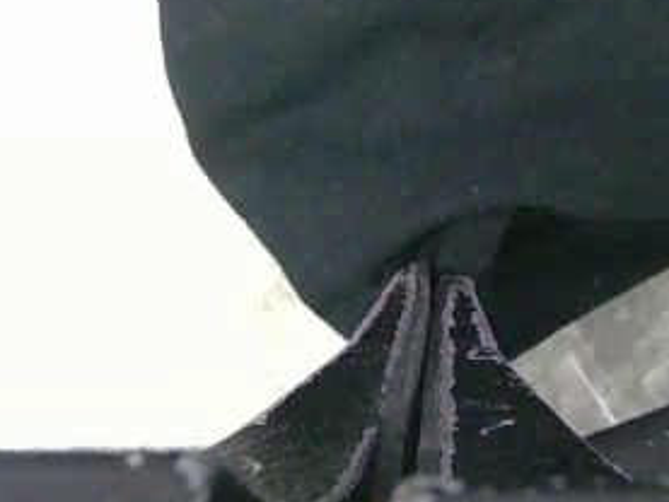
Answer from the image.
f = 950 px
How far away from the viewer does pixel (592,165) sit?
A. 28 cm
B. 46 cm
C. 17 cm
D. 75 cm
C
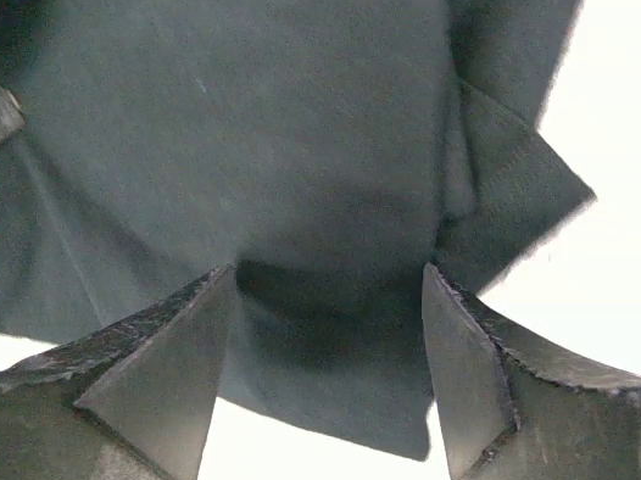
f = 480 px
How far away from the viewer does pixel (492,264) sit?
A. 13 cm
B. 8 cm
A
